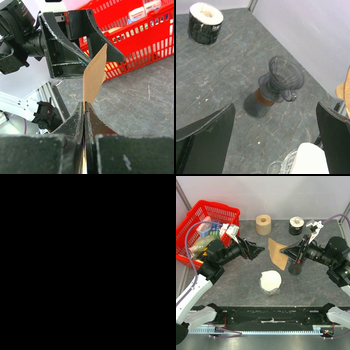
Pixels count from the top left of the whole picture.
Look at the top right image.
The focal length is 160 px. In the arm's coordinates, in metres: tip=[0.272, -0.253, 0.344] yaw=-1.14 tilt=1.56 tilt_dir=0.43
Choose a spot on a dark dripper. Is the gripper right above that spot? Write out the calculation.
Dark dripper: at (285, 74)
Spot straight below the gripper: (214, 171)
Gap right in the image ≈ 0.103 m
Gap up in the image ≈ 0.216 m
Image right, in the arm's axes = (cos(yaw), sin(yaw)) = (cos(-1.14), sin(-1.14)) = (0.418, -0.909)
Image up, in the arm's axes = (-sin(yaw), cos(yaw)) = (0.909, 0.418)
Move = gap right * image right + gap up * image up = 0.103 * (0.418, -0.909) + 0.216 * (0.909, 0.418) = (0.239, -0.003) m
New position = tip + move = (0.272, -0.253) + (0.239, -0.003) = (0.511, -0.256) m
Distance to move = sqrt(0.239^2 + (-0.003)^2) = 0.239 m
Lined up (within 0.02 m)? 0.239 >= 0.02, so no
